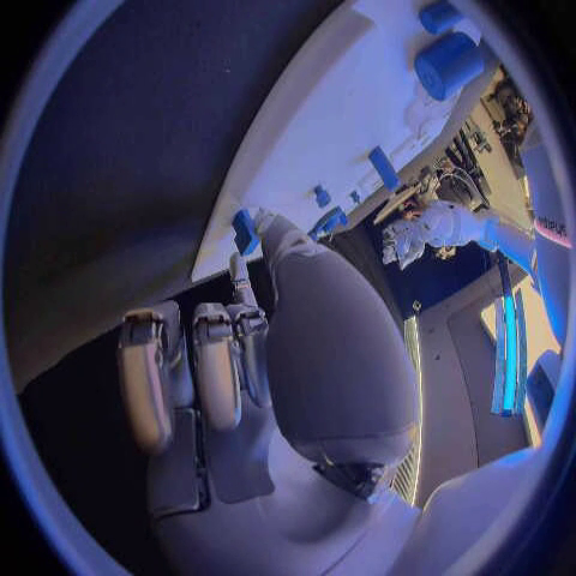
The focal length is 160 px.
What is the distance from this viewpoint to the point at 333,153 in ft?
0.336

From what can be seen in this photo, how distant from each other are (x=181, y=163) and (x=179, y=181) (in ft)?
0.035

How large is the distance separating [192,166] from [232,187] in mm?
28

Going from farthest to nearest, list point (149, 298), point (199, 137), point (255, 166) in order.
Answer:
point (149, 298) → point (255, 166) → point (199, 137)

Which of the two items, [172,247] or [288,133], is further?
[172,247]

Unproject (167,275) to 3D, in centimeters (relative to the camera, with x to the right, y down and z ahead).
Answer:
(-11.5, -1.0, 13.7)

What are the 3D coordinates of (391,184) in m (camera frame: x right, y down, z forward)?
(0.105, -0.080, 0.126)

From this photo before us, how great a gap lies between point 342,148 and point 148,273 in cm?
18.0

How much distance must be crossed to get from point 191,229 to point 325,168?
115 millimetres

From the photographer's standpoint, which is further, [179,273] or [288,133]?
[179,273]

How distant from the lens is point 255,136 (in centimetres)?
6.9

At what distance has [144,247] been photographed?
0.293 feet

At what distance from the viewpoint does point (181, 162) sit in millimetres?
64

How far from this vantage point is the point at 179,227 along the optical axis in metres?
0.101

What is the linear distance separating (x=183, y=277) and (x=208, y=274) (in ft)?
0.105

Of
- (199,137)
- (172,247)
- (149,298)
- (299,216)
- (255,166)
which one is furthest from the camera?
(299,216)

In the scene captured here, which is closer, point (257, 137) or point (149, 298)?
point (257, 137)

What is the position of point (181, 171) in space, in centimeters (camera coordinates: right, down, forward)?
(-5.4, -4.9, 6.8)

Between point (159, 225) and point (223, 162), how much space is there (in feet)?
0.175

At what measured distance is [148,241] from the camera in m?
0.088

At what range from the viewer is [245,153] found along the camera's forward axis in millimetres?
76

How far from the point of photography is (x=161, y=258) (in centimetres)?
11.2

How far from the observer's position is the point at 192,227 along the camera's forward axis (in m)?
0.111
